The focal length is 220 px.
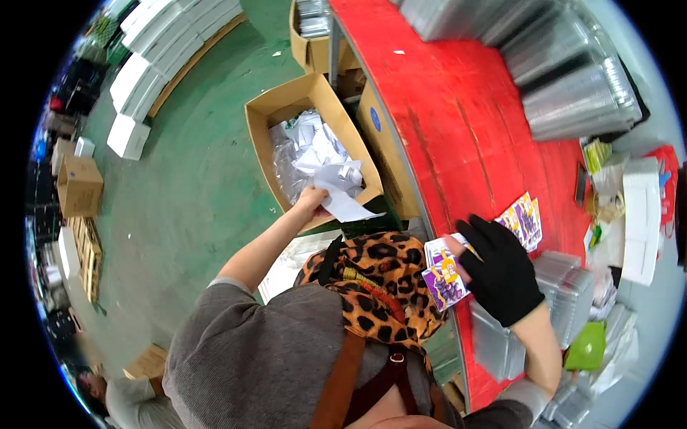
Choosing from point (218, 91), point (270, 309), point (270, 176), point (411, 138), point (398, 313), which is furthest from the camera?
point (218, 91)

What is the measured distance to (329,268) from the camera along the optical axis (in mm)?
485

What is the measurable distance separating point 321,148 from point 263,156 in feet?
1.09

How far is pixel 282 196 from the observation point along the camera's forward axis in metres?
0.91

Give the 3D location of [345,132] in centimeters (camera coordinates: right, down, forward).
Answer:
(-6.1, -39.3, 96.3)

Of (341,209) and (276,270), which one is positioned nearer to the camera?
(341,209)

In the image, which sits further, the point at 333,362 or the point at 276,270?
the point at 276,270

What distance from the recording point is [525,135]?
0.44 m

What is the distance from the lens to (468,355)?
0.46m

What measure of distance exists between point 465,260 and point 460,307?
26.0 centimetres

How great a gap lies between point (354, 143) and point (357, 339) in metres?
0.88

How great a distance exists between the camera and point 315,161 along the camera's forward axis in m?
1.12

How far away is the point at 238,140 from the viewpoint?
1.24 m

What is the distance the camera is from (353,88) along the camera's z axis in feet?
3.59

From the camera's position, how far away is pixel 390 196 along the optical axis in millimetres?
1280

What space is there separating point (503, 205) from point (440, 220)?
189 mm

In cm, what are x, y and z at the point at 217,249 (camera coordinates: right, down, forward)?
(-93.0, 21.2, 121.9)

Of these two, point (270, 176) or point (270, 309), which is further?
point (270, 176)

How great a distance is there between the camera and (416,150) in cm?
40.4

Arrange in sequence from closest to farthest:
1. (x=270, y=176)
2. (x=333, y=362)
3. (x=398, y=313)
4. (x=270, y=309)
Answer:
1. (x=333, y=362)
2. (x=270, y=309)
3. (x=398, y=313)
4. (x=270, y=176)

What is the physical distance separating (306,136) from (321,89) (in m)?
0.28

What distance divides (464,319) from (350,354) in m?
0.37

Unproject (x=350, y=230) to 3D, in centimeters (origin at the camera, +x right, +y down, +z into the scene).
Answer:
(-5.2, 8.3, 136.5)
